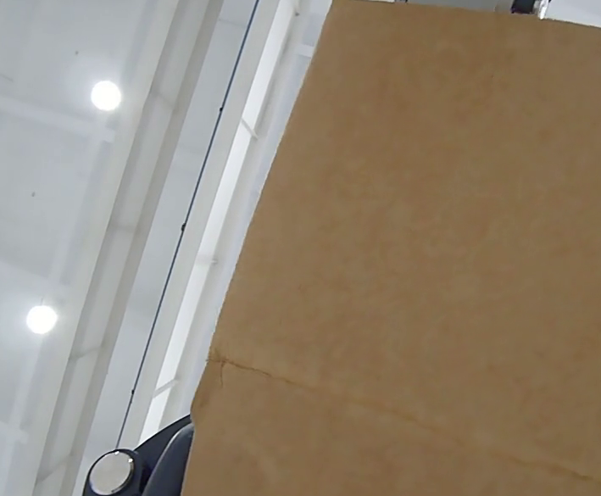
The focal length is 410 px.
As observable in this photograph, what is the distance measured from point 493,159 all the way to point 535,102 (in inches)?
0.62

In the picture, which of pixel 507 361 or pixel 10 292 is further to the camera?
pixel 10 292

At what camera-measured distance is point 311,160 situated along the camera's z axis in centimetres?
6.9

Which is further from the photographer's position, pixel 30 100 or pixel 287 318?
pixel 30 100

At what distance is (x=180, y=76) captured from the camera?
11.276 ft

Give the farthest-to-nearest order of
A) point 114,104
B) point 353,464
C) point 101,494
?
point 114,104 > point 101,494 > point 353,464

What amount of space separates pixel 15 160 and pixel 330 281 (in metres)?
4.52

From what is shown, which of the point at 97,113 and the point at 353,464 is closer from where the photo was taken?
the point at 353,464

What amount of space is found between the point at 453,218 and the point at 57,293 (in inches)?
170.42

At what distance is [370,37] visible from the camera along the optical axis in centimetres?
7.9

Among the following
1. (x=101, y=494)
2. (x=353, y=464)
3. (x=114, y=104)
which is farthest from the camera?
(x=114, y=104)

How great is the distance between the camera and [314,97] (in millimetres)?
75

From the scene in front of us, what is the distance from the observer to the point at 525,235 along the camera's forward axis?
2.38 inches

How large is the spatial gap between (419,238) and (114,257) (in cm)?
387.6

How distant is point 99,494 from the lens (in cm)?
7.2

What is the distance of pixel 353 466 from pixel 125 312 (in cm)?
418.3

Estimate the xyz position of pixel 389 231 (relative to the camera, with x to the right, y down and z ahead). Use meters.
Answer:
(0.013, -0.002, 0.063)

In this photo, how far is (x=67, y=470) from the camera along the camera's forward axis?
3.99 m

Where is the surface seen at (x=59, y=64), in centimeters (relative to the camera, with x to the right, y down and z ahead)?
(-213.1, -159.7, 365.8)

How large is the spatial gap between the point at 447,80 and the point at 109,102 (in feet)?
13.61

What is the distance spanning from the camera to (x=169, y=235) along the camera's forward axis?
3780 millimetres

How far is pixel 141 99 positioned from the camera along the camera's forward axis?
323.1 centimetres

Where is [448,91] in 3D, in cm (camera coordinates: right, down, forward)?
(2.6, -2.8, 7.3)
